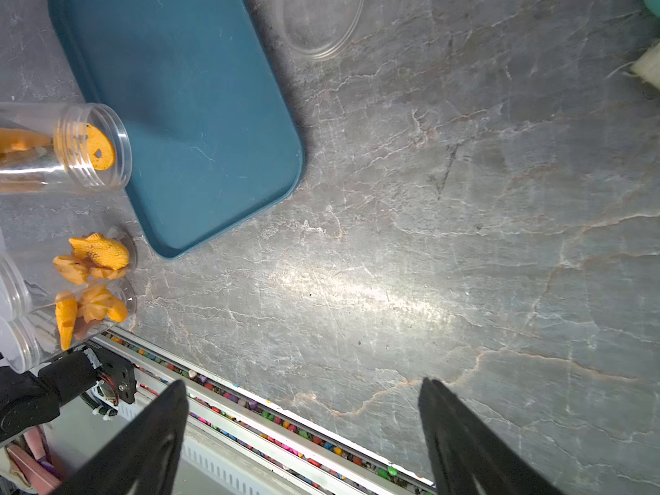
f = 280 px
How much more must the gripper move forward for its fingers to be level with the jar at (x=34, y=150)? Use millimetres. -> 137
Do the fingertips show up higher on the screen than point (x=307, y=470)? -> yes
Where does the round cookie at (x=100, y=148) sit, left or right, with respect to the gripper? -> left
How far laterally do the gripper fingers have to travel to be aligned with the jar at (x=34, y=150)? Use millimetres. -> left by 192
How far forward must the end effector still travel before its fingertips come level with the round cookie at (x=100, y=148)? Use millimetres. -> 149
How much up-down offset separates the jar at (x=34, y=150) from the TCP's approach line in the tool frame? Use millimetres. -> up by 54
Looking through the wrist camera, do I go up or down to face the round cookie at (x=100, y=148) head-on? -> up
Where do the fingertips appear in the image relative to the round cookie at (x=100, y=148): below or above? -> below
